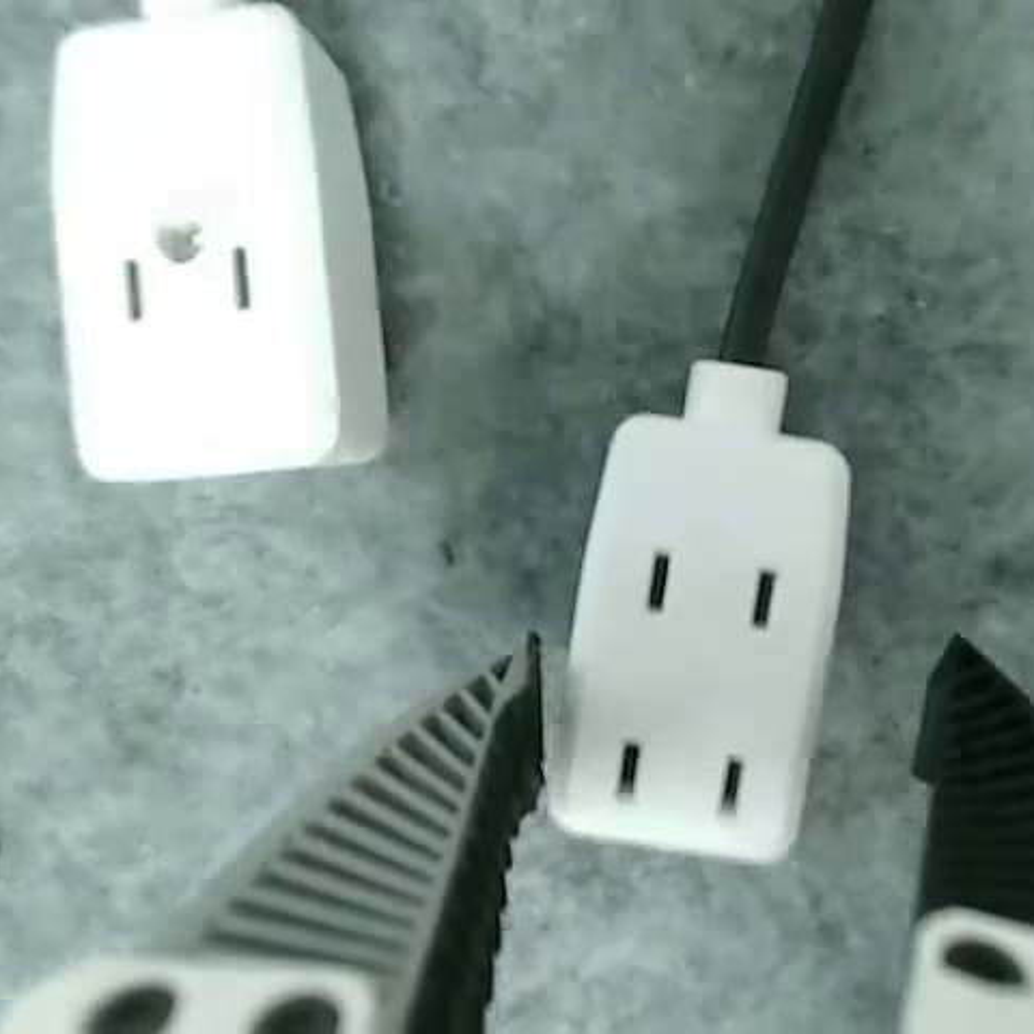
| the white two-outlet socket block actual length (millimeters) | 56 |
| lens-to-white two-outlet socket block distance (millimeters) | 109 |
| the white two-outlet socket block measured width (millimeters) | 29 |
